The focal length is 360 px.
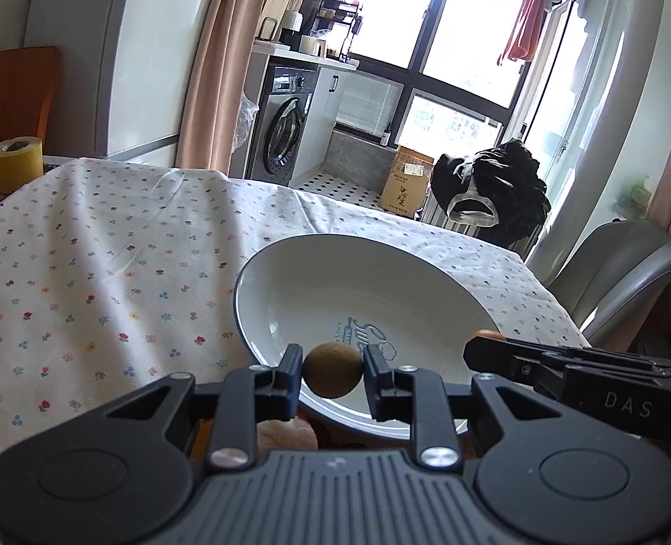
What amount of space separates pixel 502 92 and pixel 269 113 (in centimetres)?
181.4

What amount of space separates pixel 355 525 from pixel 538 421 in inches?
1.82

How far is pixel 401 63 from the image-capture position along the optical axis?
241.0 centimetres

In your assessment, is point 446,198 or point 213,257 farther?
point 446,198

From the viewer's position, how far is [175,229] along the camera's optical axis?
328 mm

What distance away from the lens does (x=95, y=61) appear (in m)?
0.64

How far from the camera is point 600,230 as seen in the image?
1.00 meters

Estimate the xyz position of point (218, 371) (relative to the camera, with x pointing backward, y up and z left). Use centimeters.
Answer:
(-21.6, -6.3, 7.5)

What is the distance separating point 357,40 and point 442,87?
766 millimetres

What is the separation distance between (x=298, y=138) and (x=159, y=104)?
1.22 metres

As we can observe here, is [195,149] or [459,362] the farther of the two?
[195,149]

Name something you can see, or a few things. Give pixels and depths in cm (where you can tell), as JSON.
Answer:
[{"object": "white bowl", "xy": [289, 283], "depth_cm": 28.2}, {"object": "brown kiwi", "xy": [333, 369], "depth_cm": 13.2}, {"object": "grey chair", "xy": [623, 269], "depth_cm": 86.3}, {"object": "yellow tape roll", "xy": [16, 163]}, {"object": "flowered cloth", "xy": [97, 259], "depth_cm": 24.4}]

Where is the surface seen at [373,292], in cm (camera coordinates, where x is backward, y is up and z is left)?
(-31.6, -1.8, -3.4)

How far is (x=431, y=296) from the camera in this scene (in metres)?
0.32

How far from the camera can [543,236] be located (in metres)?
1.20

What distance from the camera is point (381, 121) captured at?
8.793 feet

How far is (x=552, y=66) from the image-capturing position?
1.58 m

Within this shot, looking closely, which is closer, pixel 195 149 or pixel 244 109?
pixel 195 149
